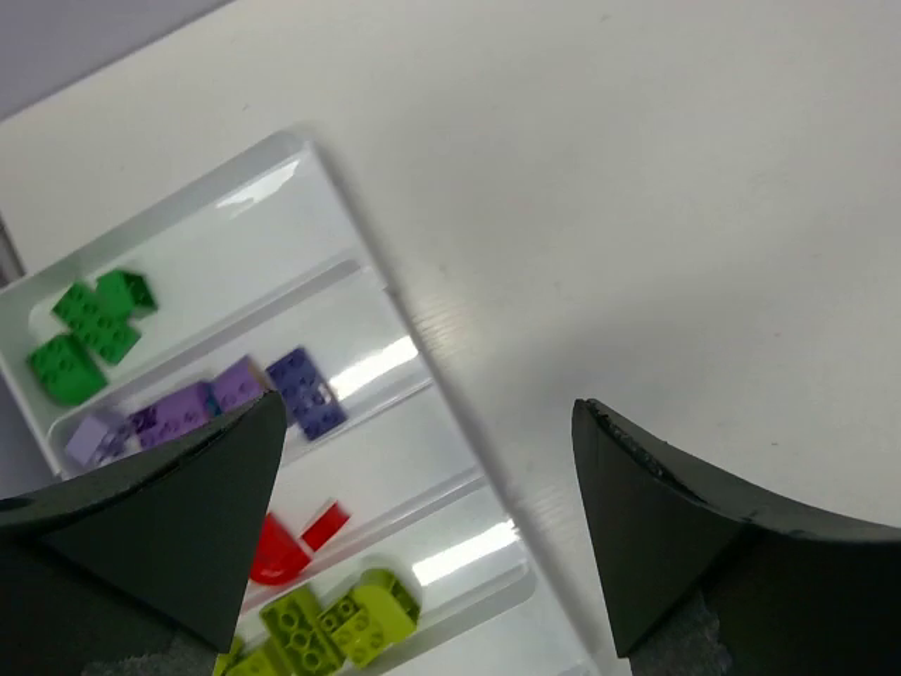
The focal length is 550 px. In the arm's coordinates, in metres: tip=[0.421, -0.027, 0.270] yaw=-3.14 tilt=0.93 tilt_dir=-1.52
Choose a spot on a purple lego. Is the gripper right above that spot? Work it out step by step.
Purple lego: pixel (311, 402)
Spot straight below the gripper: (465, 381)
Offset right in the picture ≈ -0.112 m
Offset up in the picture ≈ -0.016 m
Picture right, in the arm's axes = (cos(yaw), sin(yaw)) = (cos(-3.14), sin(-3.14)) = (-1.000, -0.002)
Picture up, in the arm's axes = (-sin(yaw), cos(yaw)) = (0.002, -1.000)
Move = offset right × picture right + offset up × picture up = -0.112 × (-1.000, -0.002) + (-0.016) × (0.002, -1.000) = (0.112, 0.016) m
Goal = tip + move = (0.421, -0.027) + (0.112, 0.016) = (0.533, -0.011) m
Distance to move = √(0.112² + 0.016²) = 0.113 m
Lined up (within 0.02 m)? 0.113 ≥ 0.02, so no
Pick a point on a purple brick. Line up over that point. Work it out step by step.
Purple brick: pixel (186, 409)
Spot straight below the gripper: (465, 381)
Offset right in the picture ≈ -0.191 m
Offset up in the picture ≈ -0.021 m
Picture right, in the arm's axes = (cos(yaw), sin(yaw)) = (cos(-3.14), sin(-3.14)) = (-1.000, -0.002)
Picture up, in the arm's axes = (-sin(yaw), cos(yaw)) = (0.002, -1.000)
Move = offset right × picture right + offset up × picture up = -0.191 × (-1.000, -0.002) + (-0.021) × (0.002, -1.000) = (0.191, 0.021) m
Goal = tip + move = (0.421, -0.027) + (0.191, 0.021) = (0.612, -0.006) m
Distance to move = √(0.191² + 0.021²) = 0.192 m
Lined up already (within 0.02 m)? 0.192 ≥ 0.02, so no
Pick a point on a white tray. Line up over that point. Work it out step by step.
White tray: pixel (255, 259)
Spot straight below the gripper: (465, 381)
Offset right in the picture ≈ -0.161 m
Offset up in the picture ≈ 0.090 m
Picture right, in the arm's axes = (cos(yaw), sin(yaw)) = (cos(-3.14), sin(-3.14)) = (-1.000, -0.002)
Picture up, in the arm's axes = (-sin(yaw), cos(yaw)) = (0.002, -1.000)
Move = offset right × picture right + offset up × picture up = -0.161 × (-1.000, -0.002) + 0.090 × (0.002, -1.000) = (0.161, -0.090) m
Goal = tip + move = (0.421, -0.027) + (0.161, -0.090) = (0.582, -0.117) m
Distance to move = √(0.161² + (-0.090)²) = 0.184 m
Lined up already (within 0.02 m)? 0.184 ≥ 0.02, so no
